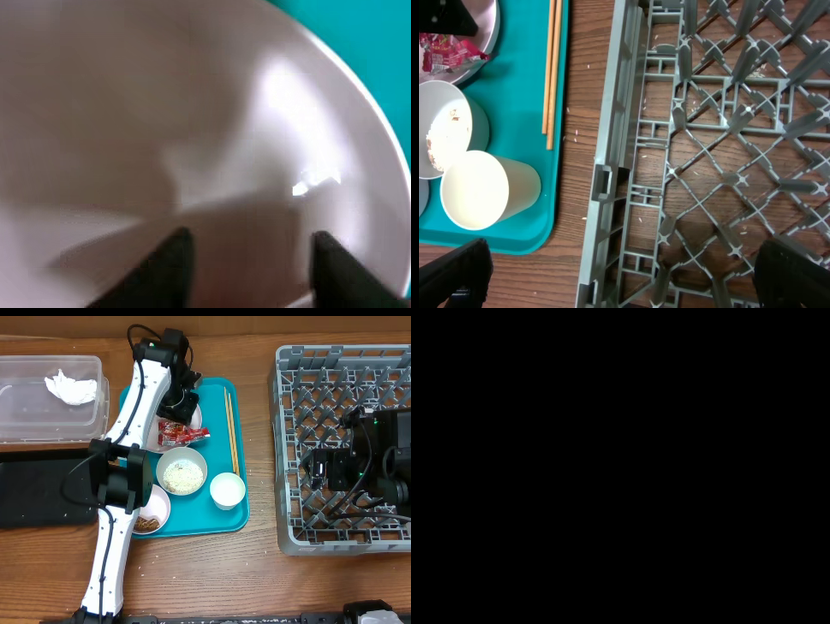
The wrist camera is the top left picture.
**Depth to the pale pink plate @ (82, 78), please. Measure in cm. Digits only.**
8.1

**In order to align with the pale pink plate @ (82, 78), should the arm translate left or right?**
left

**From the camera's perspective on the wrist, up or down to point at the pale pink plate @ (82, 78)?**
up

